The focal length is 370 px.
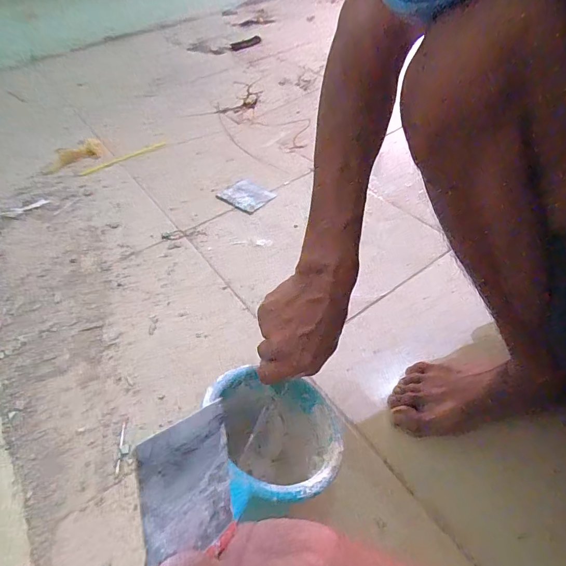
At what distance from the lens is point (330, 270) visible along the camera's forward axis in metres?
0.33

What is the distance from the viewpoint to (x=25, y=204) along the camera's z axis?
2.940 feet

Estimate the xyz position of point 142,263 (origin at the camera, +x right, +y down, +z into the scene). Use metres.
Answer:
(-0.282, -0.040, 0.740)

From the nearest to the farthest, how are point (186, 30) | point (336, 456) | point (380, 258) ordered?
point (336, 456) → point (380, 258) → point (186, 30)

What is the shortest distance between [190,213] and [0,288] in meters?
0.39

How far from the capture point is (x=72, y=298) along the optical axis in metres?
0.68

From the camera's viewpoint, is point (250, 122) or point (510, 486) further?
point (250, 122)

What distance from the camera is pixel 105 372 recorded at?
573mm

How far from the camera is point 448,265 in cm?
66.2

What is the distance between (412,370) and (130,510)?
40.3cm

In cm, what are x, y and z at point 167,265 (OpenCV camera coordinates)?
(-22.7, -3.4, 73.0)

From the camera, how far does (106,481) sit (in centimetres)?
46.4

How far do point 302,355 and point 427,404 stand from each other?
23.8 centimetres

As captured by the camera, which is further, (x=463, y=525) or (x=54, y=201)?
(x=54, y=201)

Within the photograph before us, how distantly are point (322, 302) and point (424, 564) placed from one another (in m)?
0.30

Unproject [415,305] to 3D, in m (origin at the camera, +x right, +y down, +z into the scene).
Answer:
(0.221, 0.037, 0.617)

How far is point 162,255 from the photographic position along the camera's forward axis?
74.9cm

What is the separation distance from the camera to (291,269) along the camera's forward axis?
68.3 cm

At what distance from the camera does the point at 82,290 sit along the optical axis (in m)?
0.69

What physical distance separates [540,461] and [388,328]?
0.809 feet

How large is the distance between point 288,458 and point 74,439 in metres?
0.30

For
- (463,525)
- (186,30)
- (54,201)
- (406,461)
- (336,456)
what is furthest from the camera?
(186,30)
